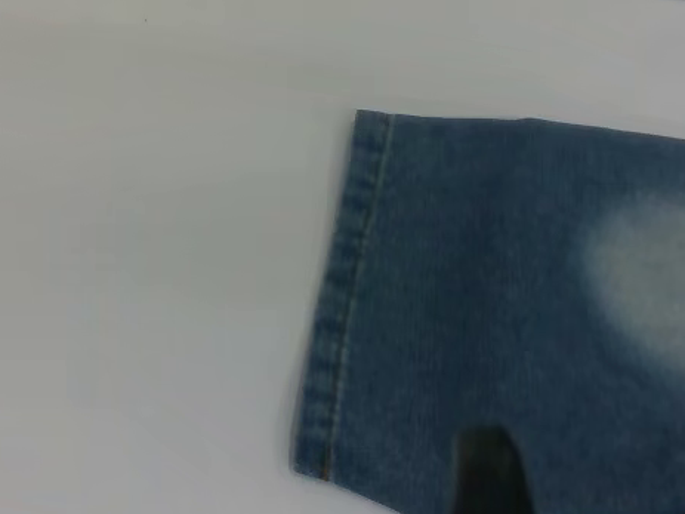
1. camera to the spot at pixel (401, 360) distance pls
~16.1 in
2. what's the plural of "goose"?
the plural of "goose" is "geese".
3. Camera distance of the spot at pixel (278, 197)?
~17.4 in
4. Guess how far the spot located at (543, 310) is from the lens.
~16.8 in
5. What's the straight distance from the spot at pixel (644, 313) over to the spot at pixel (457, 102)?
~5.8 in
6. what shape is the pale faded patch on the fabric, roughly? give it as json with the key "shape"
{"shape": "rounded"}
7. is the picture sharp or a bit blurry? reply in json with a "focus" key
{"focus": "a bit blurry"}
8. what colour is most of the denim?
most of the denim is dark blue.
